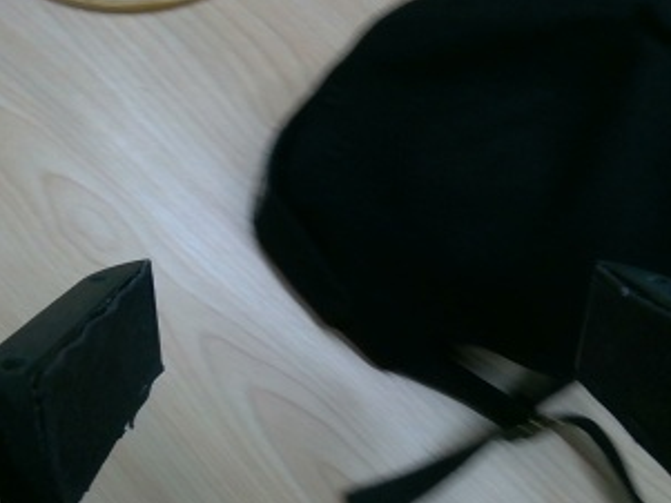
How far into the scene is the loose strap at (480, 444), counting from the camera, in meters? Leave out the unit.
0.196

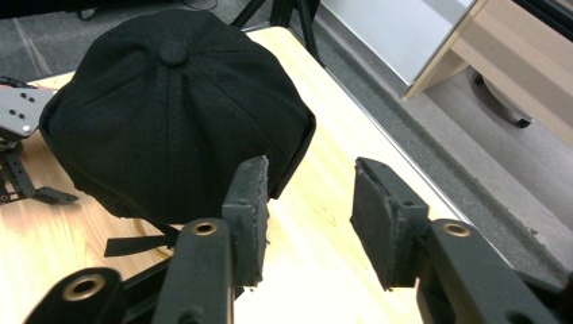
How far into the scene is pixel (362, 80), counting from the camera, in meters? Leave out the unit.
1.547

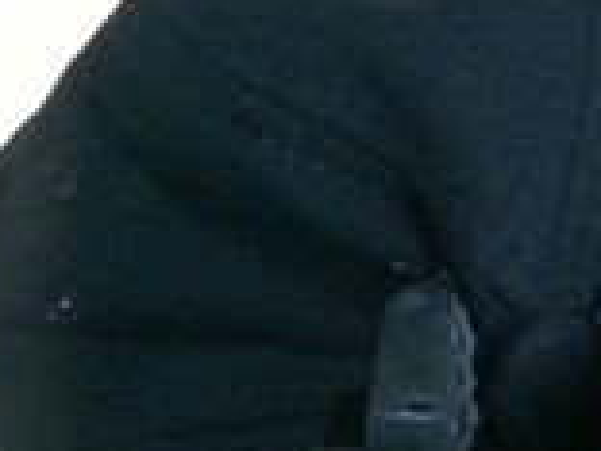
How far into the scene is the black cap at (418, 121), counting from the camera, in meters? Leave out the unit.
0.114

